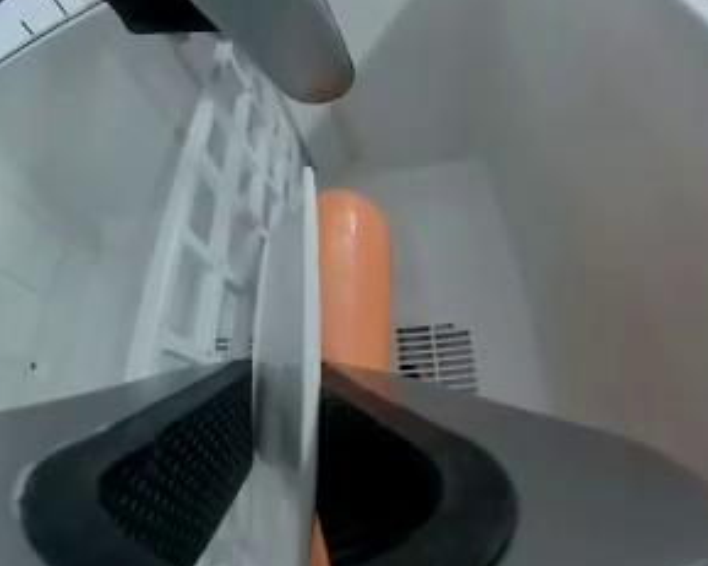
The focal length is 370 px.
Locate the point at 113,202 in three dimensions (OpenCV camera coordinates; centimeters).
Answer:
(-21.5, -6.5, 28.5)

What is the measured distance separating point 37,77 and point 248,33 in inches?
8.50

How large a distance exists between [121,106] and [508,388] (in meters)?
0.31

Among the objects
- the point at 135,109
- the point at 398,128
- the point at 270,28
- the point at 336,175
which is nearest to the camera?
the point at 270,28

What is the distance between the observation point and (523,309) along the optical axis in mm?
245

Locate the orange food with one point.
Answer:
[354, 273]

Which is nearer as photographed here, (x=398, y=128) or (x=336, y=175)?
(x=398, y=128)

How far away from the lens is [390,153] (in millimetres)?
277

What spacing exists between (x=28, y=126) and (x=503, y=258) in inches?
14.68

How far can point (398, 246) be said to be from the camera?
0.28m

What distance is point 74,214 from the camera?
29.3cm

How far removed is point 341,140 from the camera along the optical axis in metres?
0.27

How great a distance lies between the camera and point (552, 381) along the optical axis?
0.759 ft

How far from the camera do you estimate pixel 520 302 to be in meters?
0.25

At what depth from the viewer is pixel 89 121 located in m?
0.21

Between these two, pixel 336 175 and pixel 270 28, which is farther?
pixel 336 175

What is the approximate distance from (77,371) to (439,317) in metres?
0.29

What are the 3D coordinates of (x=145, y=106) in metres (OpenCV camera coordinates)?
(-0.136, -0.112, 0.199)
